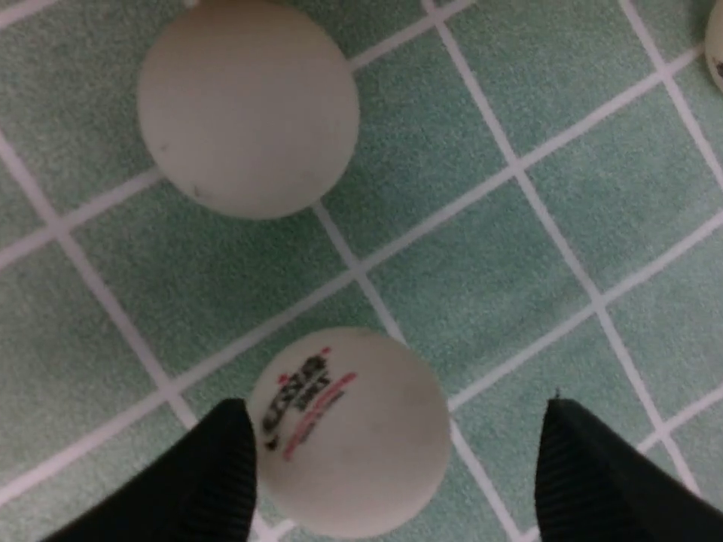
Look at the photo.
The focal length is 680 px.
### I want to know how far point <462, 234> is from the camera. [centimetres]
about 16.2 centimetres

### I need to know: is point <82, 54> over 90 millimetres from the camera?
yes

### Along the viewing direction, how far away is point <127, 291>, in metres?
about 0.143 metres

